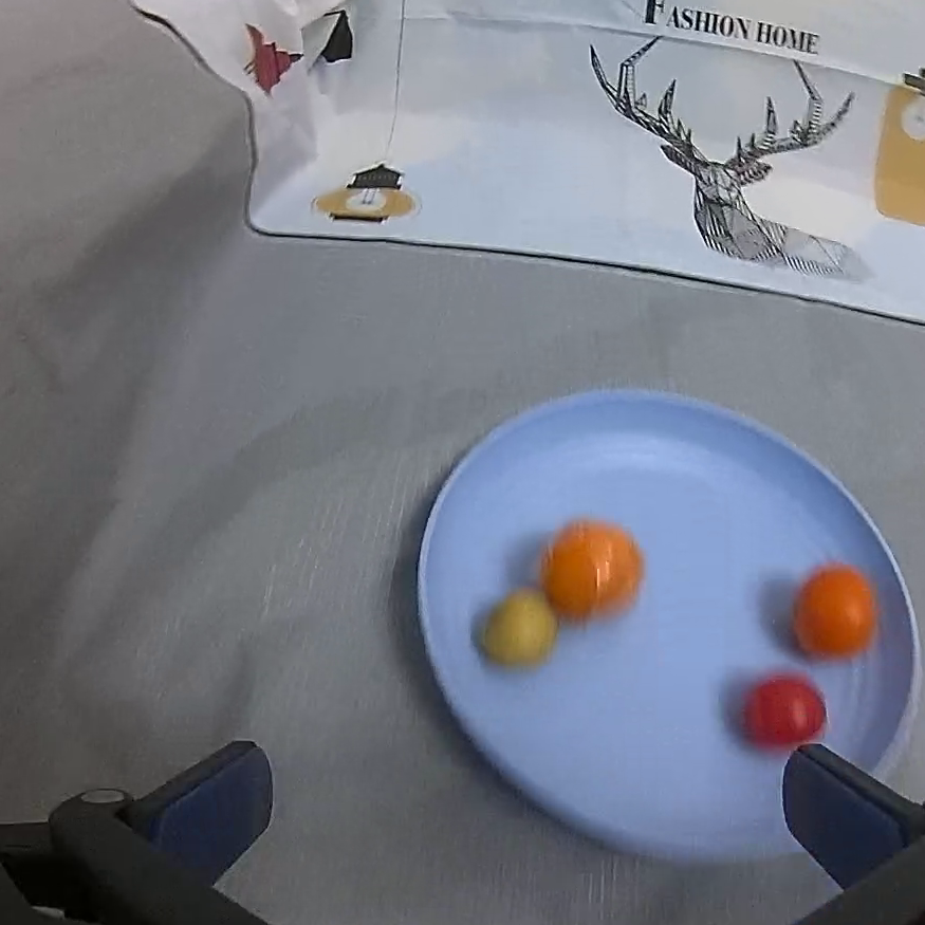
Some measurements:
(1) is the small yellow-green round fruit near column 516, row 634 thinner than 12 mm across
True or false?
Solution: False.
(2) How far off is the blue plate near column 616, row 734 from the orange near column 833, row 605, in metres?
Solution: 0.096
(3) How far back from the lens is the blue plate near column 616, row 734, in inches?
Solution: 10.7
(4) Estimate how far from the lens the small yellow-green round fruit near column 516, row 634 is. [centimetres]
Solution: 26.8
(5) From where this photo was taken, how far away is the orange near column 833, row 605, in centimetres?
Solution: 28.4
